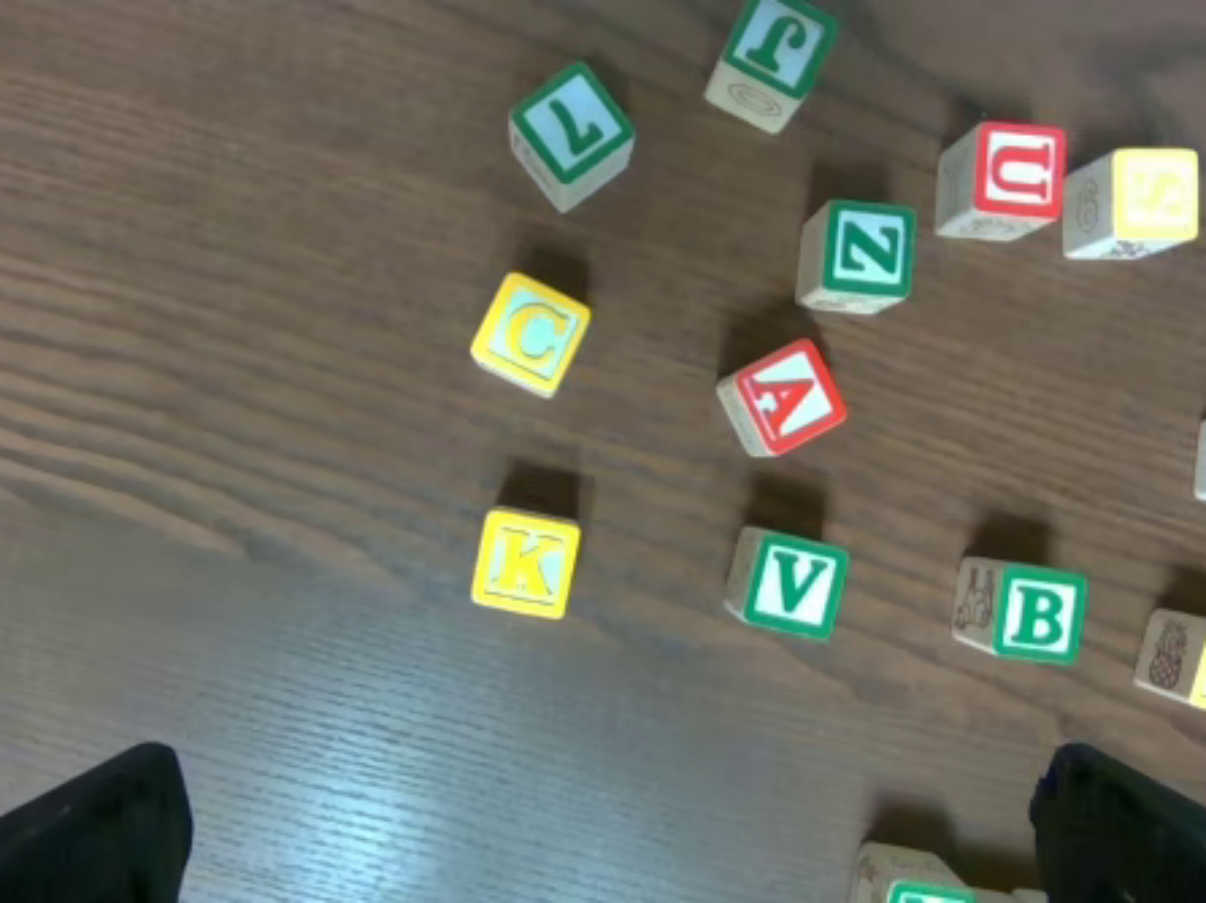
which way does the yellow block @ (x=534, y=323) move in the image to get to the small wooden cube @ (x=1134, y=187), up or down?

Up

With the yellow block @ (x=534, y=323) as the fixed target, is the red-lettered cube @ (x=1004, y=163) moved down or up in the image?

Down

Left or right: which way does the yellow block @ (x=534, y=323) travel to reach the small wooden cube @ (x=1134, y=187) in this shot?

Right

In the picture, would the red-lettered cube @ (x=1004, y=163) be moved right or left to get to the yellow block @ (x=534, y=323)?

Left

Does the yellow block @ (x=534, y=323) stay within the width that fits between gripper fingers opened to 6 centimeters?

Yes

